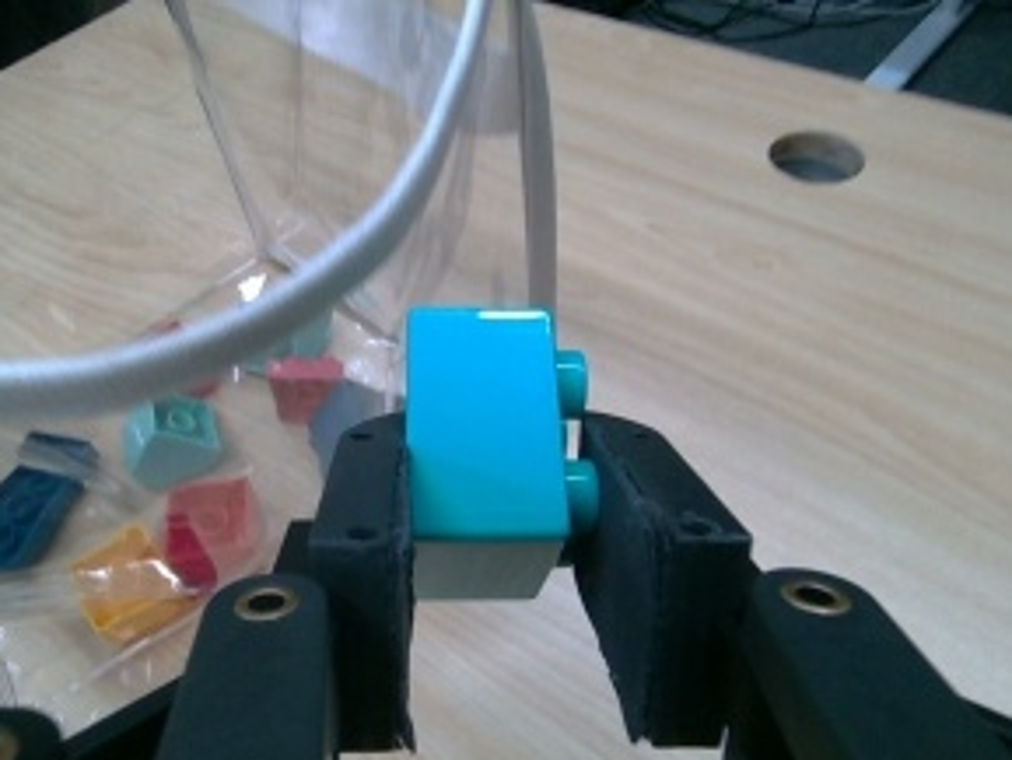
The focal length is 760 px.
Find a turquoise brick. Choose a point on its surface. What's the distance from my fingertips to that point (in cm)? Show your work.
Where the fingertips would meet: at (489, 465), depth ≈ 11.2 cm
Turquoise brick: at (484, 443), depth ≈ 9.7 cm
Forward = object depth − fingertip depth = 9.7 − 11.2 = -1.5 cm
Right of the fingertips ≈ -0.2 cm
Down from the fingertips ≈ -0.4 cm
Distance = √(forward² + right² + down²) = √((-1.5)² + (-0.2)² + (-0.4)²) = 1.6 cm
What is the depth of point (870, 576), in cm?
27.1
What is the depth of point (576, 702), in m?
0.255
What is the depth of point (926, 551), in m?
0.274
